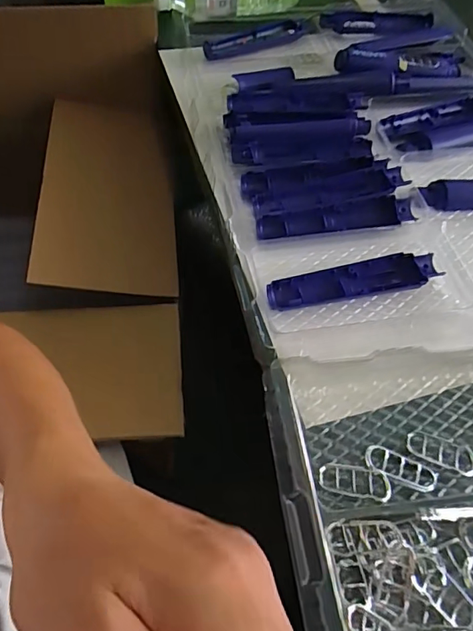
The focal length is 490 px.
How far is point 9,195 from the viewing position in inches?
35.09

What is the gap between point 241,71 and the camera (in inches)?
26.24

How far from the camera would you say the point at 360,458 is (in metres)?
0.407

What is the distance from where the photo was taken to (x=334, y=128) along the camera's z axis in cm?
57.1

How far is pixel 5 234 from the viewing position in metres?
0.934

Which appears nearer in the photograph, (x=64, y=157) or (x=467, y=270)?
(x=467, y=270)

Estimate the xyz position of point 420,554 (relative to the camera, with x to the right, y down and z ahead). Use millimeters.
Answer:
(124, 160, 366)

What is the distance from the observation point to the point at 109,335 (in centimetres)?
63.0

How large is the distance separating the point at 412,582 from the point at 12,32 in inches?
30.32

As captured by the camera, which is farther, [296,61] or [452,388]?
[296,61]

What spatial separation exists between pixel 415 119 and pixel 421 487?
1.483ft

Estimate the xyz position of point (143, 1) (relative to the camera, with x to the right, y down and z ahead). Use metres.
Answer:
(-0.132, -0.447, 0.652)

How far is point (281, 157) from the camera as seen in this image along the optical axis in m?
0.586

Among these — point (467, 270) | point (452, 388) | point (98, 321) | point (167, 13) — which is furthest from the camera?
point (167, 13)

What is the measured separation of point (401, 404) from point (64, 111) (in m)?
0.662

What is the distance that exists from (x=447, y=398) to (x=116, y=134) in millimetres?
656

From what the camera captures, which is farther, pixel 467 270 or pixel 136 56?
pixel 136 56

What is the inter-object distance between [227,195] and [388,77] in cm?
28.8

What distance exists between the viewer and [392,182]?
0.542 m

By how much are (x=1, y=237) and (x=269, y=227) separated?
0.654 m

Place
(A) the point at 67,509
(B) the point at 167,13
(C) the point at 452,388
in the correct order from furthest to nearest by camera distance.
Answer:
(B) the point at 167,13, (C) the point at 452,388, (A) the point at 67,509

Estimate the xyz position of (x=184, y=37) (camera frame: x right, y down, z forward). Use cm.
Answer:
(-7.7, -41.9, 69.9)

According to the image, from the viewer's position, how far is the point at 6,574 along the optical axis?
12.20 inches
